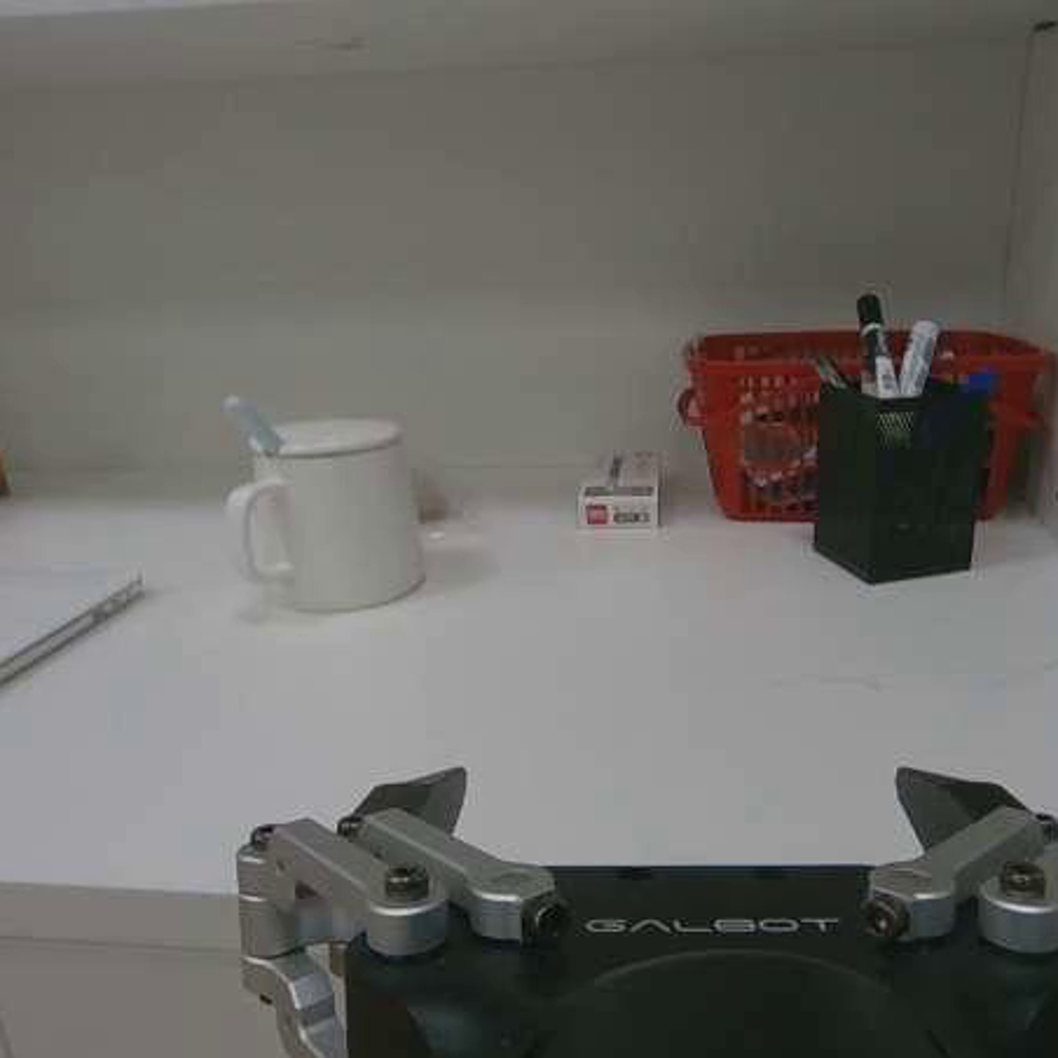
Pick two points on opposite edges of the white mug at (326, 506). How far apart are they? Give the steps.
True size ≈ 10.4 cm
Edges: (225, 506), (417, 506)
Apparent size = 417 - 225 = 192 px
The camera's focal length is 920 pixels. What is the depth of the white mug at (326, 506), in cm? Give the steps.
Distance from the camera = focal length · true size / apparent size = 920 · 10.4 / 192 = 49.8 cm
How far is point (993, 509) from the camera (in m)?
0.645
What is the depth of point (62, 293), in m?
0.819
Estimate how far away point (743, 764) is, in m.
0.361
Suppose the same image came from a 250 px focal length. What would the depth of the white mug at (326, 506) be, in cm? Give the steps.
Distance from the camera = focal length · true size / apparent size = 250 · 10.4 / 192 = 13.5 cm
